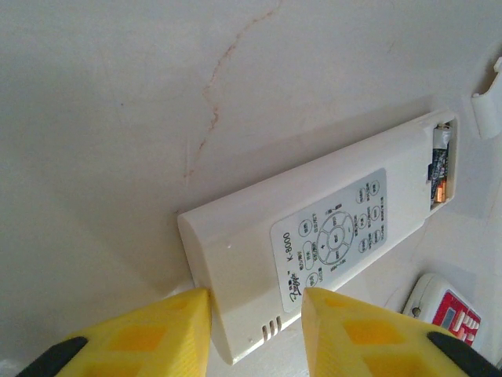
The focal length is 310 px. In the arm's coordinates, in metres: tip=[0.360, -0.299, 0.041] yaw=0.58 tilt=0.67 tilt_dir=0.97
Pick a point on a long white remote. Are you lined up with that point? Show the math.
Long white remote: pixel (314, 236)
Going straight down, the gripper lands at: (252, 299)
Error right in the picture ≈ 0.027 m
Error up in the picture ≈ 0.015 m
Picture right, in the arm's axes = (cos(yaw), sin(yaw)) = (cos(0.58), sin(0.58)) = (0.836, 0.548)
Picture up, in the arm's axes = (-sin(yaw), cos(yaw)) = (-0.548, 0.836)
Move = error right * picture right + error up * picture up = 0.027 * (0.836, 0.548) + 0.015 * (-0.548, 0.836) = (0.014, 0.027) m
Goal = tip + move = (0.360, -0.299) + (0.014, 0.027) = (0.374, -0.272) m
Distance to move = sqrt(0.014^2 + 0.027^2) = 0.030 m
Lined up (within 0.02 m)? 0.030 >= 0.02, so no
